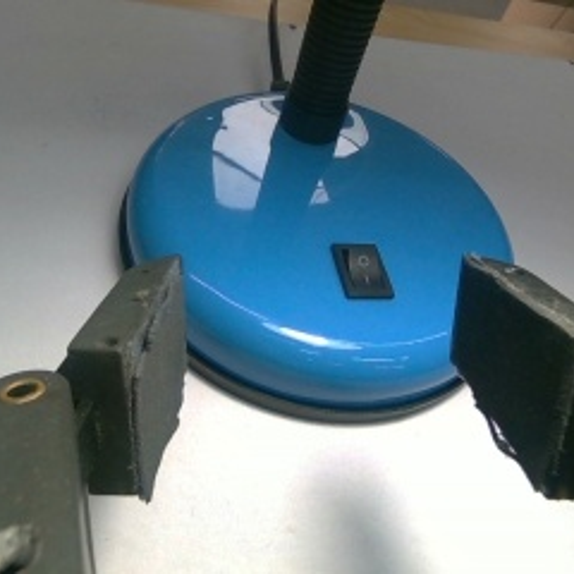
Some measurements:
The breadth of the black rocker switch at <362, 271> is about 1.5 centimeters.
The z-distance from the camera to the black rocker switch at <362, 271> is 15.8 centimeters.
